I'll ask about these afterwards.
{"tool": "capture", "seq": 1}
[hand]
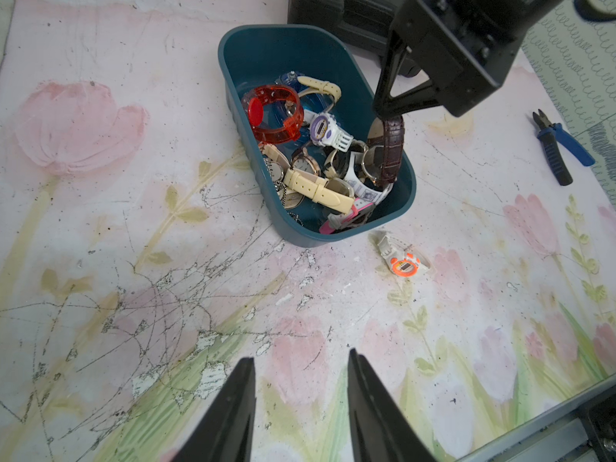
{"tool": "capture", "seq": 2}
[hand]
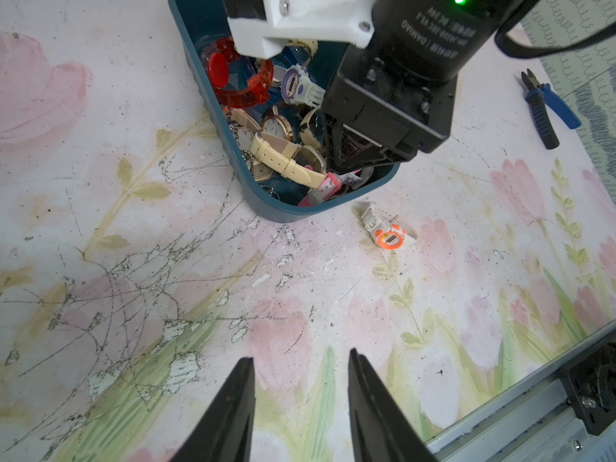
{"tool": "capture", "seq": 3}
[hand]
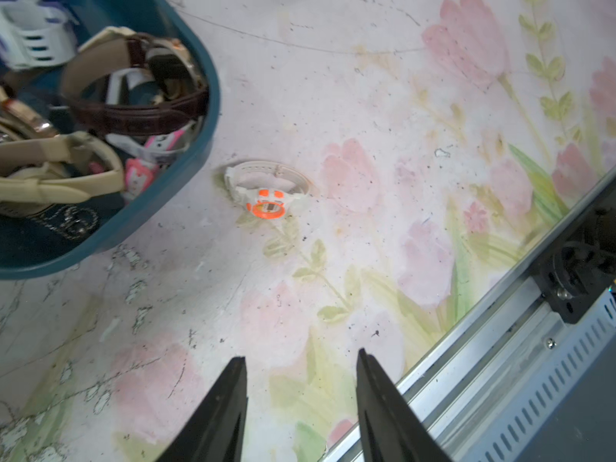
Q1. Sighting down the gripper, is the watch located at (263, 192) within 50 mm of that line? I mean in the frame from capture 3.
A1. yes

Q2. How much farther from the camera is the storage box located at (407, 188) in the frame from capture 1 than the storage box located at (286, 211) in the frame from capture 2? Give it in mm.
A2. 84 mm

